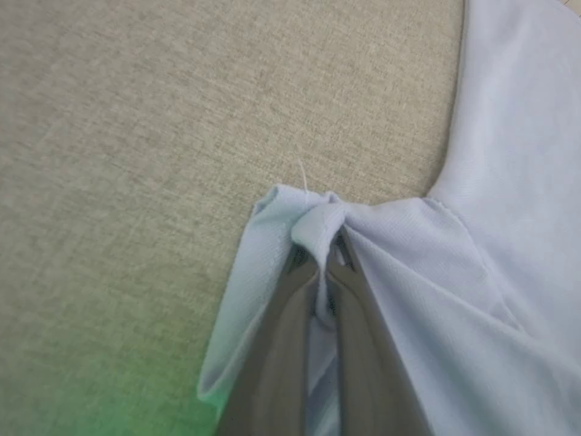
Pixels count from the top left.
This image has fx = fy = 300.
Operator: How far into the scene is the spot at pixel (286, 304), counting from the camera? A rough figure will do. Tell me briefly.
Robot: The spot at pixel (286, 304) sits about 72 millimeters away.
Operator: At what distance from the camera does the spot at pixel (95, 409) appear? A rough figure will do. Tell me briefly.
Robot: The depth is 77 millimeters.
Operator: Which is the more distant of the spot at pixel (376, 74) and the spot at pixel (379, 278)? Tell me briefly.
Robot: The spot at pixel (376, 74) is further.
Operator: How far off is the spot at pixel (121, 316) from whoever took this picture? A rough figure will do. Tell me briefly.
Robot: The spot at pixel (121, 316) sits about 83 millimeters away.
